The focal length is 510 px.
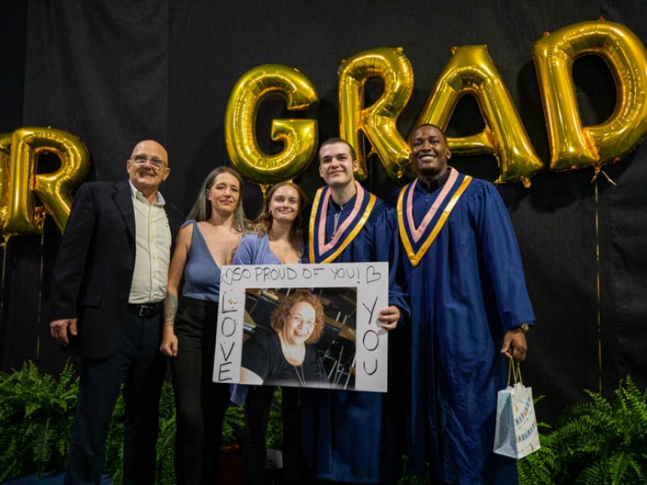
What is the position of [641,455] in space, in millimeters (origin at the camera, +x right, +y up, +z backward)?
(1498, -1006, -2420)

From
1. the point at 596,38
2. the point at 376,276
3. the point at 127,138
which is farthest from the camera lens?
the point at 127,138

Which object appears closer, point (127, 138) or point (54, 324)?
point (54, 324)

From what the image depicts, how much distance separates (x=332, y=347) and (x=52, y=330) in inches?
49.2

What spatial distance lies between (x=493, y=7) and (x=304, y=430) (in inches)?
112

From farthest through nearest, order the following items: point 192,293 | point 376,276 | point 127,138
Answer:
1. point 127,138
2. point 192,293
3. point 376,276

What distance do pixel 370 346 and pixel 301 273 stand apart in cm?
42

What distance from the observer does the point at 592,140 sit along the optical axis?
292cm

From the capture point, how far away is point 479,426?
203 centimetres

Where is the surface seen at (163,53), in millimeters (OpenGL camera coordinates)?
(-1190, 1410, -3828)

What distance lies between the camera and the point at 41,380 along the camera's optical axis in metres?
3.61

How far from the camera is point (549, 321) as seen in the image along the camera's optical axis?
3113 mm

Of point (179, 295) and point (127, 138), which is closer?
point (179, 295)

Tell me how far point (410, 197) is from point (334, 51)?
5.44 feet

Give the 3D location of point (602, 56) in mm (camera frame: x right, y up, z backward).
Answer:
(1631, 1085, -3000)

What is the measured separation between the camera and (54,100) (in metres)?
3.96

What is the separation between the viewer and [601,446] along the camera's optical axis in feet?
8.26

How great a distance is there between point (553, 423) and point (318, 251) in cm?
188

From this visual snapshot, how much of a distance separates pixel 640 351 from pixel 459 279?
163 cm

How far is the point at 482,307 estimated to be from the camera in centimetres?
213

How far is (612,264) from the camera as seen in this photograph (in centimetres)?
308

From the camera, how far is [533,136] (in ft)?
10.4

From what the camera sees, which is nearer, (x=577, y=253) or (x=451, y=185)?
(x=451, y=185)
